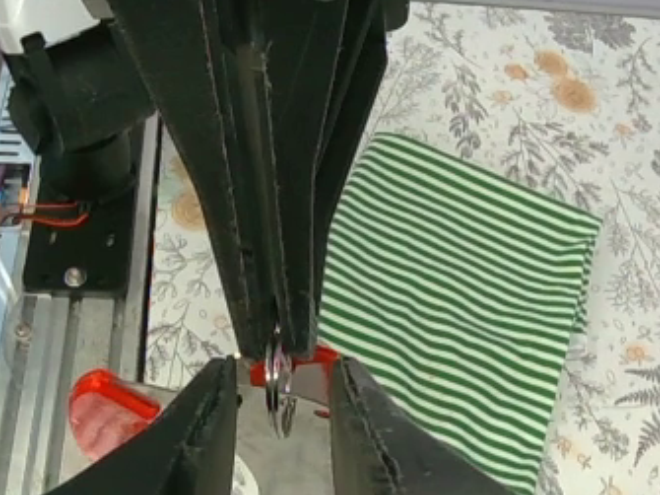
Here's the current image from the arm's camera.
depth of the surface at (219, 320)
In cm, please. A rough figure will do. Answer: approx. 52cm
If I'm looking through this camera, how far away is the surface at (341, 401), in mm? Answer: approx. 119mm
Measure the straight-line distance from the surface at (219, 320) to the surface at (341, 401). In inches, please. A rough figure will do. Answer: approx. 16in
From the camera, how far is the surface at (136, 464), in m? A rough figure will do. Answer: approx. 0.09m
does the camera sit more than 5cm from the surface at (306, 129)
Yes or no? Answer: yes
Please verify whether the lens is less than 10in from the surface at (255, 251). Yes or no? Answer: yes
